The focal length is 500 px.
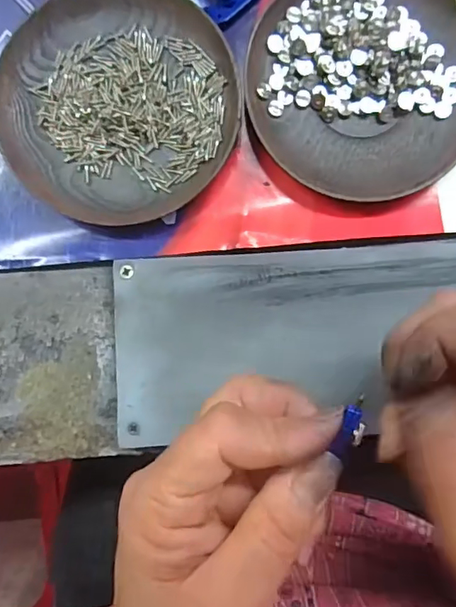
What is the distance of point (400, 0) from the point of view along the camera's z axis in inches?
9.32

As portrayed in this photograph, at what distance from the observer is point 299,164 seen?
0.783ft

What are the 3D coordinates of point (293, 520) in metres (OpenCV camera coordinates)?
(0.022, 0.073, 0.167)

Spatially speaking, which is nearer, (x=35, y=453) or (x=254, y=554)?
(x=254, y=554)

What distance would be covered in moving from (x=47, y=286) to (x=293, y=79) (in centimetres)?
16.2

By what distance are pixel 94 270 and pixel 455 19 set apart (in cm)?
21.8

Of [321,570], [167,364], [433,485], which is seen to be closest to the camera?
[433,485]

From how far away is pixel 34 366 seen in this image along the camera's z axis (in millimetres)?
264

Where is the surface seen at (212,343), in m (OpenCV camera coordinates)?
(-0.007, 0.020, 0.247)

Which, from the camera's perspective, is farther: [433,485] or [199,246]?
[199,246]

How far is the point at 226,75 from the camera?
0.241 m

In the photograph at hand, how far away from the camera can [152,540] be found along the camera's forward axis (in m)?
0.166

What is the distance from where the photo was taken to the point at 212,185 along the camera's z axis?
0.842 feet

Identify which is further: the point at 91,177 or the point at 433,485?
the point at 91,177

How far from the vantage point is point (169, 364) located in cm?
24.9

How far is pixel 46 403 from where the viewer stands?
265 millimetres

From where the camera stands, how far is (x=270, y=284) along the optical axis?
247 millimetres

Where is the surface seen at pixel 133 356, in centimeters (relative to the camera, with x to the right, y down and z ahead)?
(-4.7, 2.6, 25.2)

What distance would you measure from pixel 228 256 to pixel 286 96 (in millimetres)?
84

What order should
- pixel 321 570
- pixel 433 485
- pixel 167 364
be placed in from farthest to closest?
pixel 321 570 > pixel 167 364 > pixel 433 485

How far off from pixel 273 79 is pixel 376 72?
1.98 inches

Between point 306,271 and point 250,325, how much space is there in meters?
0.038

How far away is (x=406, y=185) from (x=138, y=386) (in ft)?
0.537
